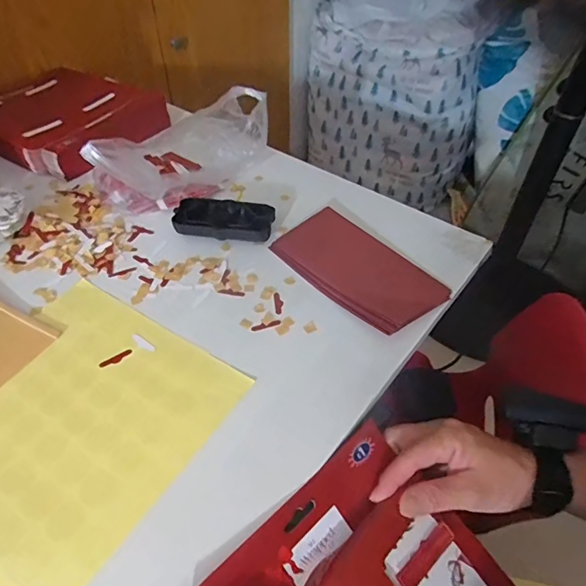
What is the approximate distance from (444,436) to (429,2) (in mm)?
1204

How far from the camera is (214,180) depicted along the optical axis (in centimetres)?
62.1

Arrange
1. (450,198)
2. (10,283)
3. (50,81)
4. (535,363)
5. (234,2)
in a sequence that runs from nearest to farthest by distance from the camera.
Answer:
(10,283) → (535,363) → (50,81) → (234,2) → (450,198)

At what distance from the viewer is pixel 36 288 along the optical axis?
0.461 m

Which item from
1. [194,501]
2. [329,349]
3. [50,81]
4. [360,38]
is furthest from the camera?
[360,38]

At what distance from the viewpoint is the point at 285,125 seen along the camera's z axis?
4.668 ft

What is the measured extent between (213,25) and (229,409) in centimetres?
99.9

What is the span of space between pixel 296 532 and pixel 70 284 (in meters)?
0.328

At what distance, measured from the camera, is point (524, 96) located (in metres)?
1.157

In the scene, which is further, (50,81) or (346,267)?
(50,81)

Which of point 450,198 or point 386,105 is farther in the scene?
point 450,198

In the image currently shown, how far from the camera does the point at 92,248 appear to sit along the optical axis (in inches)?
19.59

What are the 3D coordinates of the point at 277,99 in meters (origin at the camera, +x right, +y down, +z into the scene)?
(-0.046, -0.585, 1.367)

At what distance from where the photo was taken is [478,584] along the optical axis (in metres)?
0.328

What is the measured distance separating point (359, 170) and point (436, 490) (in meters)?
1.239

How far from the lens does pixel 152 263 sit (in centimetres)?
49.4

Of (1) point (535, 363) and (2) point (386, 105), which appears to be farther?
(2) point (386, 105)

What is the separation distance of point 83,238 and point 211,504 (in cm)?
33.1

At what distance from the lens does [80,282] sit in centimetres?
46.8

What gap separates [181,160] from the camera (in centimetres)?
63.8

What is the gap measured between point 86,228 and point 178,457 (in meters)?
0.302

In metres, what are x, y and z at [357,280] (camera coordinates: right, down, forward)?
(0.066, -0.012, 0.464)

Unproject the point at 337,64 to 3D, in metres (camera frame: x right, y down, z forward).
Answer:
(0.128, -0.657, 1.300)
